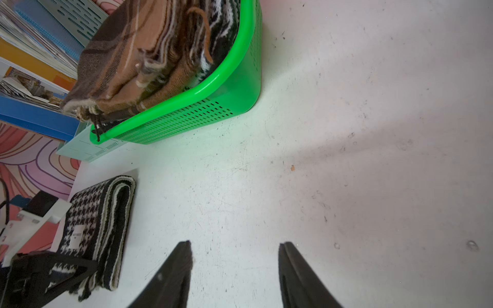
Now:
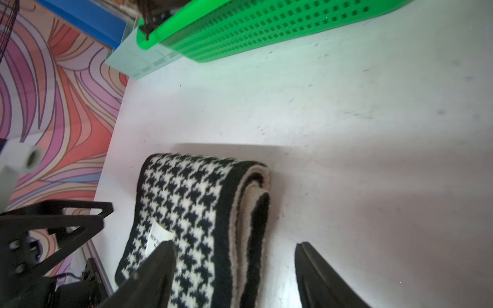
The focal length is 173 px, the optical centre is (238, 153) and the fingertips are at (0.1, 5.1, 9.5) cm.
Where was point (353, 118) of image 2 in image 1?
[239, 171]
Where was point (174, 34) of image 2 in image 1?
[121, 132]
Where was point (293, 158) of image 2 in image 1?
[212, 204]
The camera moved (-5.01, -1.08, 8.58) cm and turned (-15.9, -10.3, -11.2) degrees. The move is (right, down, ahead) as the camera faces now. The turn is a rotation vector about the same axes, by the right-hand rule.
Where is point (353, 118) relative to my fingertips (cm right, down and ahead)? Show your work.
Same point in image 1: (239, 171)
Lens distortion: small
With the camera's turn undone = (239, 171) rotated by (15.9, 10.3, 11.2) degrees = (272, 126)
Parallax in x = 272 - 353 = -81 px
Pixels from centre = 272 - 238 = 34 px
Depth = (focal length * move right - pixels from centre * move ahead) / parallax = (173 * (-5.01) - 34 * 8.58) / (-81) = (-866.73 - 291.72) / (-81) = -1158.45 / (-81) = 14.3 cm
Right of the camera: about 9.6 cm
Down from the camera: about -2.7 cm
Offset = (right, down, depth) - fingertips = (9.6, -2.7, 14.3) - (0.1, 5.1, 9.5) = (9.5, -7.8, 4.8) cm
Would closing now pinch that exact spot? no
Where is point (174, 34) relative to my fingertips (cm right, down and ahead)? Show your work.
Same point in image 1: (121, 132)
Lens distortion: small, but non-square pixels can throw off triangulation
Depth by eye: about 21.3 cm
Right of the camera: about -7.9 cm
Down from the camera: about -13.8 cm
Offset = (right, down, depth) - fingertips = (-7.9, -13.8, 21.3) - (0.1, 5.1, 9.5) = (-8.0, -18.9, 11.8) cm
Would closing now pinch that exact spot? no
